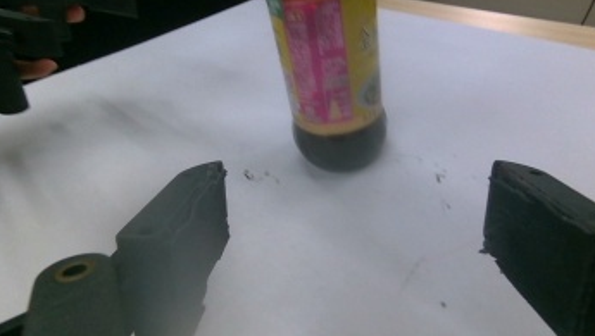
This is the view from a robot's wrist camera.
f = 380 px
The picture puts the spot at x=299, y=85 at a depth of 21.8 cm.
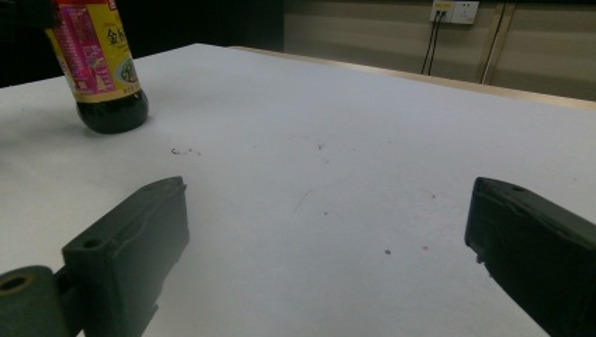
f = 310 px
The picture puts the spot at x=454, y=193 at a depth of 21.4 cm.
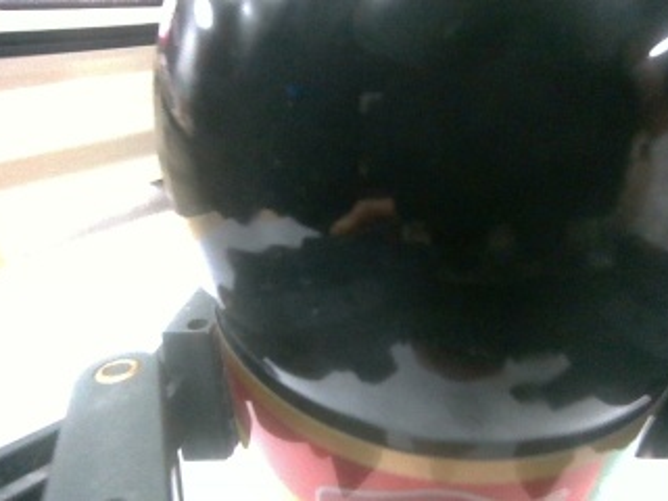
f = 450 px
The picture puts the spot at x=3, y=80 at a depth of 117.7 cm.
